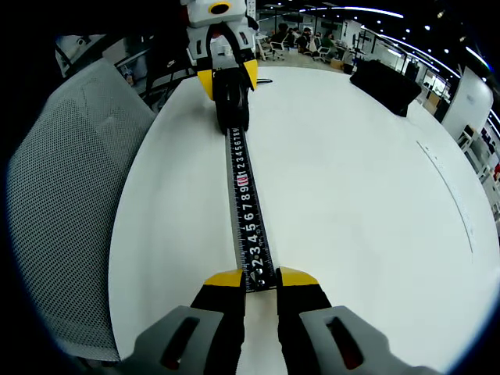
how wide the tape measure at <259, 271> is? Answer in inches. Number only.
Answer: 0.9
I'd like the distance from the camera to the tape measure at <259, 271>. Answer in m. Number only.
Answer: 0.110
